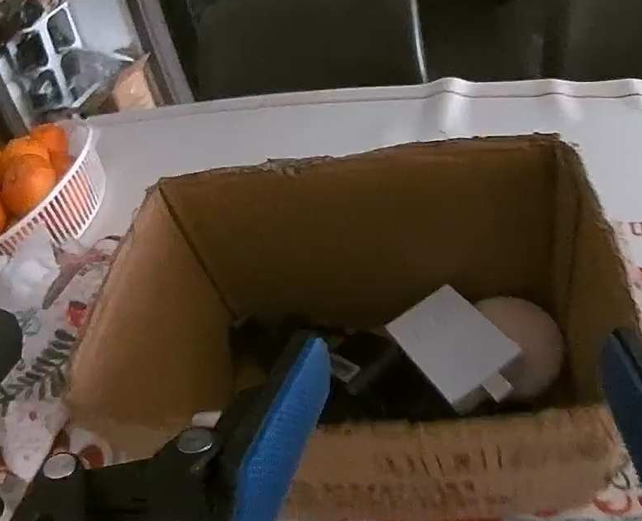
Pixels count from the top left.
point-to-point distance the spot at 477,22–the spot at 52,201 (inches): 92.8
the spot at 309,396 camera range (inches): 4.1
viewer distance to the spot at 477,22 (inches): 89.4
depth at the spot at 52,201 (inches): 19.9
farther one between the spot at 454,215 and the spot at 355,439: spot at 454,215
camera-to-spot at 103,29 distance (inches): 65.5
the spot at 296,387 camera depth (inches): 3.9
